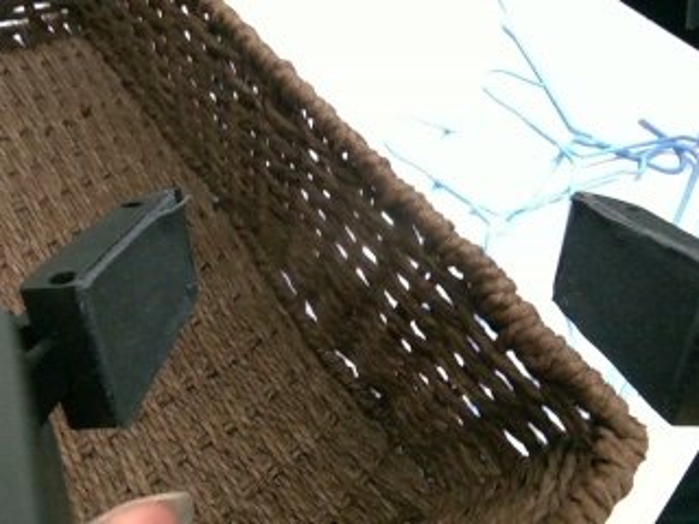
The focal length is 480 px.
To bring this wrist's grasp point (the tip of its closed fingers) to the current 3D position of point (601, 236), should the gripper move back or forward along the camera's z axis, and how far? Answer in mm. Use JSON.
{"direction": "back", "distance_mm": 18}

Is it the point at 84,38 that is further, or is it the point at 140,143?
the point at 84,38

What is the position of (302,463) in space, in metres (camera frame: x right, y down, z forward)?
(-0.020, 0.084, 0.197)

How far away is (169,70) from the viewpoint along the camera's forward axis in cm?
23.1

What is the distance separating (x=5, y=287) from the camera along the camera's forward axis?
21.3cm

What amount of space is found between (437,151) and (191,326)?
206 mm

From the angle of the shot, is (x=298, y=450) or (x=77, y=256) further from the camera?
(x=298, y=450)

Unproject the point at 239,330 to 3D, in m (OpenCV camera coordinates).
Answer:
(-0.052, 0.032, 0.224)

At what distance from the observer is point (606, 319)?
0.09m

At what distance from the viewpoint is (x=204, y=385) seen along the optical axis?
20.7 cm

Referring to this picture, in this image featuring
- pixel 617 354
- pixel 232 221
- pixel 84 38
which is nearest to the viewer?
pixel 617 354

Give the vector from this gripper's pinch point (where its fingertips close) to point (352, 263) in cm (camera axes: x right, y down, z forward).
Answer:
(-0.4, 0.5, 6.6)

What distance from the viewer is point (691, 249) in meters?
0.07

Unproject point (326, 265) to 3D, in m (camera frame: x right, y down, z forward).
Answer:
(-0.009, 0.001, 0.190)

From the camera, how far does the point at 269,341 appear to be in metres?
0.22

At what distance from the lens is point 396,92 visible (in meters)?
0.36

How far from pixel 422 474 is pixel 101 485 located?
0.13 meters

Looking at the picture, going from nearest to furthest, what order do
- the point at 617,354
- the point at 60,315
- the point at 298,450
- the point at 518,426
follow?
the point at 60,315
the point at 617,354
the point at 518,426
the point at 298,450

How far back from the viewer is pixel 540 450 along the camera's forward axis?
5.18 inches

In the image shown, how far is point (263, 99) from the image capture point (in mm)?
170

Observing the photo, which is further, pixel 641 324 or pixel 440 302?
pixel 440 302

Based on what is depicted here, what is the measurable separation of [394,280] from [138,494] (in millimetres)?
128

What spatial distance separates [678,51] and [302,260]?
20.27 inches

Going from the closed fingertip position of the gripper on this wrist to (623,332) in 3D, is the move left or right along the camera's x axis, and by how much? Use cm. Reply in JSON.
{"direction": "right", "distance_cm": 4.5}

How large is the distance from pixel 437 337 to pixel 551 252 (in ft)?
0.60

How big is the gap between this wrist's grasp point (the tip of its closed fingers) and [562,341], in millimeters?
55

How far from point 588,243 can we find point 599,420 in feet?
0.15
